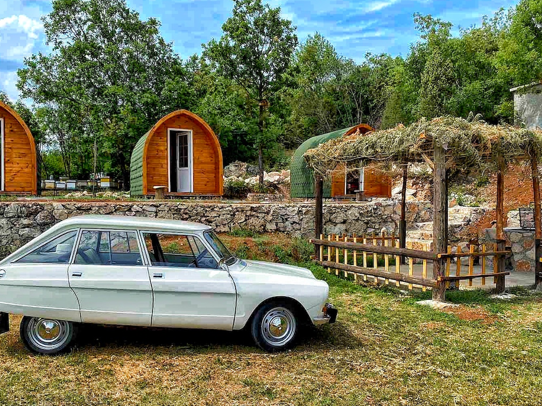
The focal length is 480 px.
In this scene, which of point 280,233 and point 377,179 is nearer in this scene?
point 280,233

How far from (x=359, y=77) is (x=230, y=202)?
1093 inches

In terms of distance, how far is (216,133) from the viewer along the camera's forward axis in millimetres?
23080

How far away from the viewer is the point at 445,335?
6.36m

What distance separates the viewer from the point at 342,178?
19.3m

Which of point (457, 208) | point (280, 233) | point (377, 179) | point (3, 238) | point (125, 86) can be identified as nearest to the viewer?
point (3, 238)

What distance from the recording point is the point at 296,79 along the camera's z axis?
82.0ft

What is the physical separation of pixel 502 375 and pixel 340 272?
5.97 m

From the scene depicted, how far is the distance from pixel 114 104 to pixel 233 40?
22.5 feet

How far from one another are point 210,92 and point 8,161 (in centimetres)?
1087

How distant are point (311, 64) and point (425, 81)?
14532 mm

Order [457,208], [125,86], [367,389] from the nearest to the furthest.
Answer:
[367,389]
[457,208]
[125,86]

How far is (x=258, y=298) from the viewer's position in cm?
540

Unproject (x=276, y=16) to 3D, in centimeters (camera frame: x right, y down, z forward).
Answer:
(27, -876, 2303)

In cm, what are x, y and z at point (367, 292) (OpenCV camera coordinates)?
(186, 172, 924)

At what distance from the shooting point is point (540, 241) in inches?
371

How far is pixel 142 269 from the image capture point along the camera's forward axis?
5.34 m

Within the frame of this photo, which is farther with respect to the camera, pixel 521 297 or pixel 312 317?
pixel 521 297

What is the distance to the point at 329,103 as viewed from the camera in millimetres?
38652

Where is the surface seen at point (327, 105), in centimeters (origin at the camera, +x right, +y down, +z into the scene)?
(447, -775, 3858)

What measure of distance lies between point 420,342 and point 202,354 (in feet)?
8.88

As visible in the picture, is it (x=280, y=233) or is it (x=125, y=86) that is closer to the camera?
(x=280, y=233)

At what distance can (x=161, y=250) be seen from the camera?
18.9 feet
